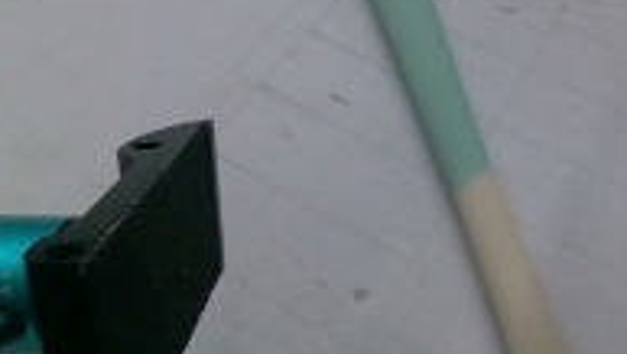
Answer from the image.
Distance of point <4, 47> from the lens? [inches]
about 6.2 inches
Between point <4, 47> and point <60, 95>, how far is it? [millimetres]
about 21 millimetres
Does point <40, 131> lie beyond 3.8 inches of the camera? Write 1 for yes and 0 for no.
1
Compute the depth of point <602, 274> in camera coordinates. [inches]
about 5.0 inches
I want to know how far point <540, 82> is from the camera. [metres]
about 0.155 metres
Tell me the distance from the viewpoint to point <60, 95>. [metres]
about 0.148 metres
